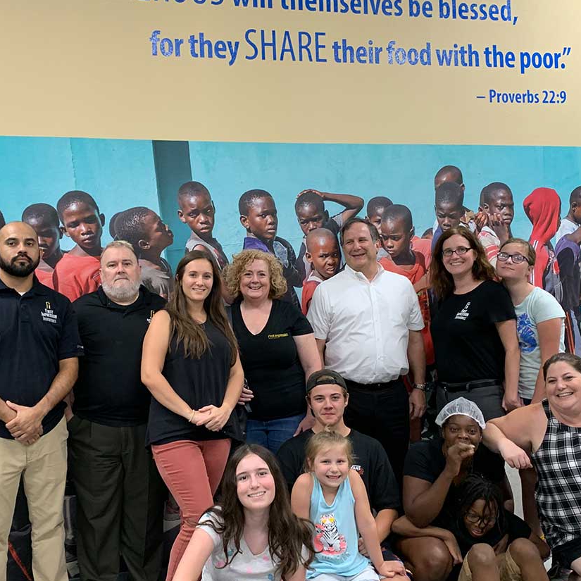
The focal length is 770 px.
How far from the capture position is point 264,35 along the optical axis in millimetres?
4213

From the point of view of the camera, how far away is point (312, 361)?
374 cm

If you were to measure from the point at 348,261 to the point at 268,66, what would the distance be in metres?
1.17

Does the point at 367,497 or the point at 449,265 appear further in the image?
the point at 449,265

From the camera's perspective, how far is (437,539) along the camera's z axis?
130 inches

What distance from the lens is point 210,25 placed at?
4127mm

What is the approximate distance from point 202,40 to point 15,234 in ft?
5.12

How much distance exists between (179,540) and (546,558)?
63.6 inches

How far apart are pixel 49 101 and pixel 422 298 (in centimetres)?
220

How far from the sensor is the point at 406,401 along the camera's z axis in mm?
3938

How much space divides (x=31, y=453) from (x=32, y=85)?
182 cm

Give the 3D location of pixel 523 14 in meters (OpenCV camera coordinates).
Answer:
(1.38, -1.63, 4.65)

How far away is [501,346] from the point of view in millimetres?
3895

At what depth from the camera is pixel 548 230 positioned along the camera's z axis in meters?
4.47

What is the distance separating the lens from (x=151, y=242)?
3893 millimetres

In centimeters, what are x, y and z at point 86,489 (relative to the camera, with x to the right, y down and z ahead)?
(-95, 92, 355)

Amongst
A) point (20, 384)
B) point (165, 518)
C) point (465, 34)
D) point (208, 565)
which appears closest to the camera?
point (208, 565)

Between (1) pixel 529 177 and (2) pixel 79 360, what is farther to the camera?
(1) pixel 529 177

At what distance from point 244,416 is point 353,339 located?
0.67m

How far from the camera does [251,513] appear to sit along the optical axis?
2681mm

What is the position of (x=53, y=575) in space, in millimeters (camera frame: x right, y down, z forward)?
(-1042, 1249, 3345)

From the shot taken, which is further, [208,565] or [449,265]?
[449,265]

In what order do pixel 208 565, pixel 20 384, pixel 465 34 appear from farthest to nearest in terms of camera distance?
pixel 465 34 → pixel 20 384 → pixel 208 565
